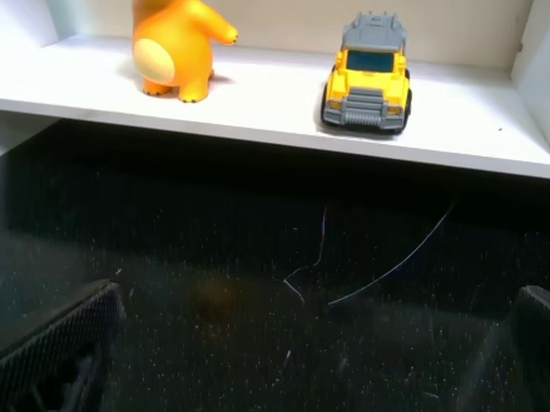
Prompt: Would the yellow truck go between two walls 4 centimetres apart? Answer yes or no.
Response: no

